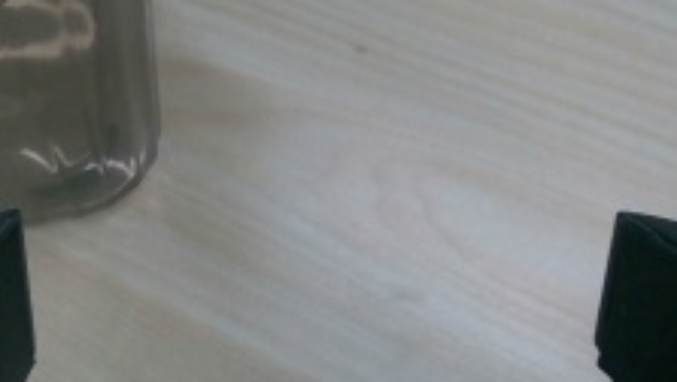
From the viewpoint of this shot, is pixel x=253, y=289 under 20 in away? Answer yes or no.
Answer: Yes
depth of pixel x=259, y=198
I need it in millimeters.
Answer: Approximately 197 mm
